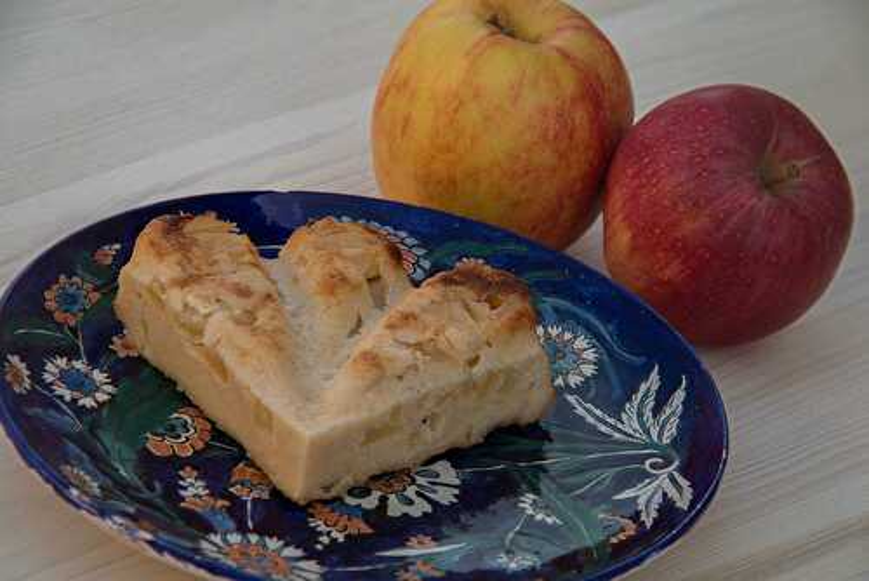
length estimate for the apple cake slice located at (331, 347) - 117 millimeters.
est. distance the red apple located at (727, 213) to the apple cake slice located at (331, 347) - 127 millimeters.
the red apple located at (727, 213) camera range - 643 millimeters.
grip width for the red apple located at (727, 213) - 74 millimeters.
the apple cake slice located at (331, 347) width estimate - 74 millimeters.
